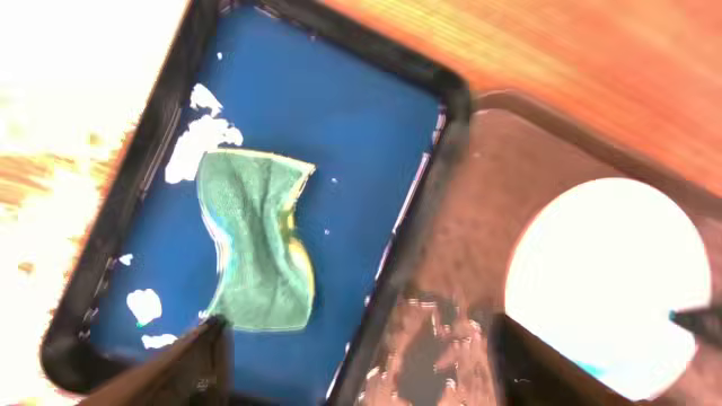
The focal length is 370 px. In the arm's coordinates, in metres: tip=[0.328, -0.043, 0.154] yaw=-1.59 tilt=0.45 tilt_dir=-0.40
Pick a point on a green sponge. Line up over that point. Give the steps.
Green sponge: at (252, 182)
Going straight down, the gripper lands at: (318, 241)
Offset right in the picture ≈ -0.042 m
Offset up in the picture ≈ 0.041 m
Picture right, in the arm's axes = (cos(yaw), sin(yaw)) = (cos(-1.59), sin(-1.59)) = (-0.019, -1.000)
Picture up, in the arm's axes = (-sin(yaw), cos(yaw)) = (1.000, -0.019)
Move = offset right × picture right + offset up × picture up = -0.042 × (-0.019, -1.000) + 0.041 × (1.000, -0.019) = (0.042, 0.041) m
Target = tip + move = (0.328, -0.043) + (0.042, 0.041) = (0.370, -0.002) m
Distance to move = √(0.042² + 0.041²) = 0.059 m
Lined up before the move (within 0.02 m)? 0.059 ≥ 0.02, so no
